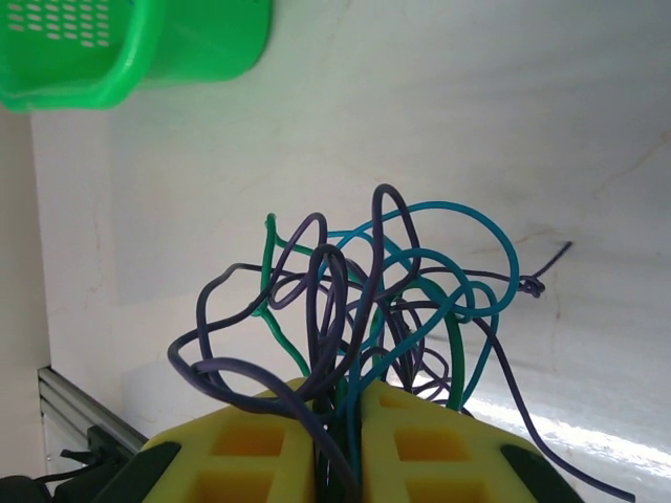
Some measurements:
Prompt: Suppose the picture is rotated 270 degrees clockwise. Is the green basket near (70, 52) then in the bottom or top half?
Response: Bottom

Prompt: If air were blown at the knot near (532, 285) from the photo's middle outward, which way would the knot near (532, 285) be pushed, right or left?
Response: Right

